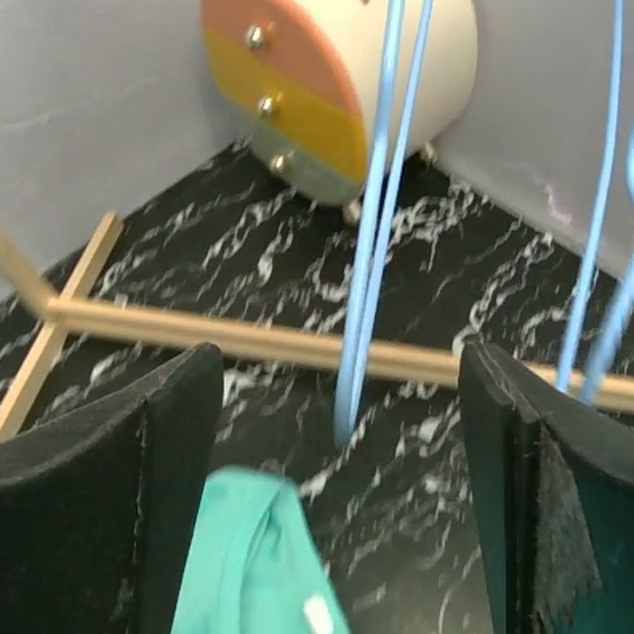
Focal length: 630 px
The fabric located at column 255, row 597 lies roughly 0.38 m from the fingertips.
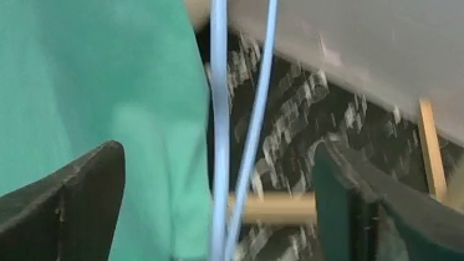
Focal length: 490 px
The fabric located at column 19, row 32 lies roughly 0.20 m from the fingertips.
